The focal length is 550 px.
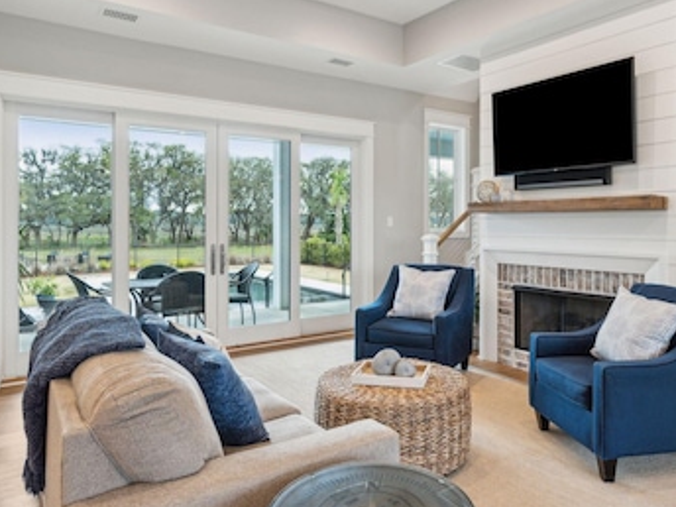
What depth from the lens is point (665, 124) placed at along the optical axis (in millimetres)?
3458

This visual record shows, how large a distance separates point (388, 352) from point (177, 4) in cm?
314

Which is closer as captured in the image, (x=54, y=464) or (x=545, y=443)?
(x=54, y=464)

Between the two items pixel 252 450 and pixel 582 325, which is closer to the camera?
pixel 252 450

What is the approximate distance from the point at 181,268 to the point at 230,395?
11.4 feet

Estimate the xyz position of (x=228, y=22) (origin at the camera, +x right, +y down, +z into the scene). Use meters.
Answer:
(-0.86, -1.88, 4.47)

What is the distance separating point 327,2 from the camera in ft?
16.0

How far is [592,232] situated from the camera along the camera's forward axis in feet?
13.1

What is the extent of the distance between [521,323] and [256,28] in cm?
333

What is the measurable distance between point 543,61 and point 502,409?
274 centimetres

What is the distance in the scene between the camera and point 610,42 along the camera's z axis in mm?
3755

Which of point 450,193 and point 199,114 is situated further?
point 450,193

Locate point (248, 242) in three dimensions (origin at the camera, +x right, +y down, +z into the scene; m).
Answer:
(-0.83, -0.12, 5.47)

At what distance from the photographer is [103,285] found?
4.86 m

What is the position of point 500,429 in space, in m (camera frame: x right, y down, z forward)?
(0.97, 1.03, 3.24)

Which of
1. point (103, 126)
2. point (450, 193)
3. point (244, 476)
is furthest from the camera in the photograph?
point (450, 193)

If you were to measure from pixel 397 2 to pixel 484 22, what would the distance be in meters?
0.85

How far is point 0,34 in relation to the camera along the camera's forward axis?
4.33 meters

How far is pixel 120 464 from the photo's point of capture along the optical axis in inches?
59.2

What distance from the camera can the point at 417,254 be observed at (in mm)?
6496

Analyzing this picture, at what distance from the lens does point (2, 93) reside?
4.32 metres

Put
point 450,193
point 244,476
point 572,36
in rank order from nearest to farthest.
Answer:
point 244,476, point 572,36, point 450,193

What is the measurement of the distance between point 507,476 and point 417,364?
2.35 feet
